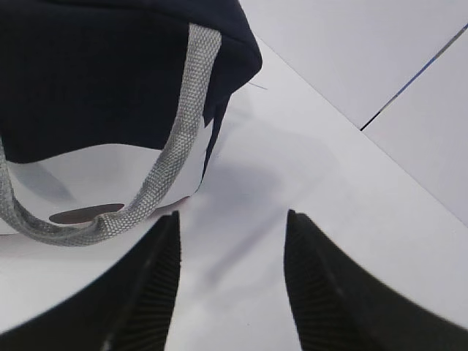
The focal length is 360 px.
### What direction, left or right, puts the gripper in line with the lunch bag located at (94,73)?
Left

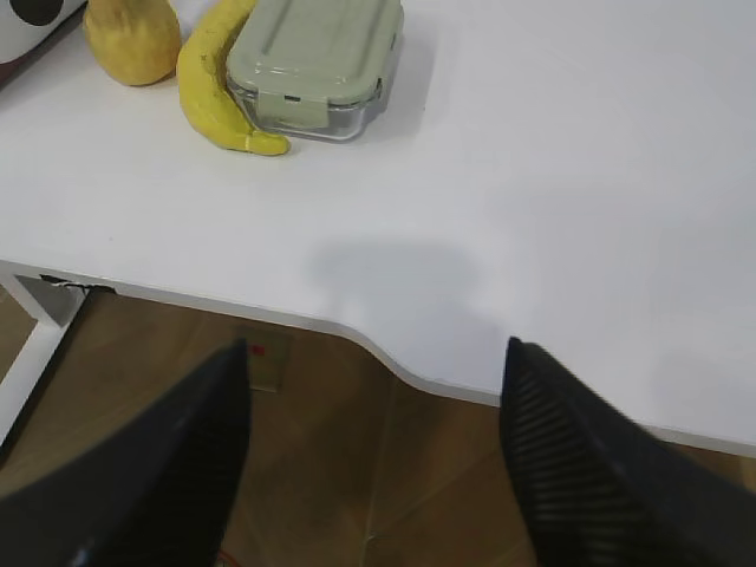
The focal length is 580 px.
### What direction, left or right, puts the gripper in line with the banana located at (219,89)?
Left

